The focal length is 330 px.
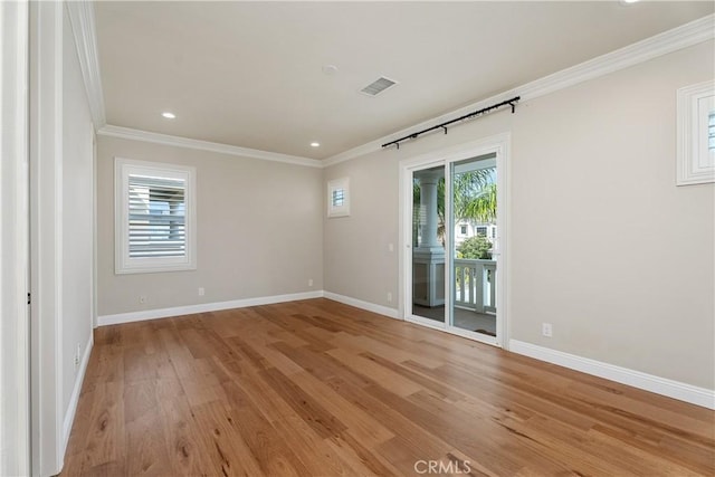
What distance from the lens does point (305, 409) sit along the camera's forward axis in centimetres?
230

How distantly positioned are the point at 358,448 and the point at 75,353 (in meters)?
2.19

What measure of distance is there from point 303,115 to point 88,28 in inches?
83.0

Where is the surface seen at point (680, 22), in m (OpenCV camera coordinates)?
(2.27, -1.51, 2.29)

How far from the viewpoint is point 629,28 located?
2352mm

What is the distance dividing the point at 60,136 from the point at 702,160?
13.3ft

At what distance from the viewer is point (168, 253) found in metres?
4.88

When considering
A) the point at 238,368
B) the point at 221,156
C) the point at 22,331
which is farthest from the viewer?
the point at 221,156

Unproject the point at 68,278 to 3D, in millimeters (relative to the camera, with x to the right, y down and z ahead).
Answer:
(-1889, 263, 2139)

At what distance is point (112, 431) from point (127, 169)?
3.73 m

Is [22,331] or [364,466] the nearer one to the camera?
[22,331]

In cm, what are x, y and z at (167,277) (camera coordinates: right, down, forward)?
(-284, 58, 488)

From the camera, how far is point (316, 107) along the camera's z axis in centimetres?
378

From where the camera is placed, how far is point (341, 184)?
236 inches

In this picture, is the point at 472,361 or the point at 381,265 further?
the point at 381,265

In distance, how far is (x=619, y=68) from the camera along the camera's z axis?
106 inches

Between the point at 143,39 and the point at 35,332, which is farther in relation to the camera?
the point at 143,39

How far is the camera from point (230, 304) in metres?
5.45

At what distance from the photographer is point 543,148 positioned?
317 centimetres

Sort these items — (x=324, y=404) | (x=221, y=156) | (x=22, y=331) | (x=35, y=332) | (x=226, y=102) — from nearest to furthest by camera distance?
(x=22, y=331) → (x=35, y=332) → (x=324, y=404) → (x=226, y=102) → (x=221, y=156)

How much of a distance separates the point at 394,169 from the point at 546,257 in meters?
2.46

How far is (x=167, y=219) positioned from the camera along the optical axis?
4863 mm

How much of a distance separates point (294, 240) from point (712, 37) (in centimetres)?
553
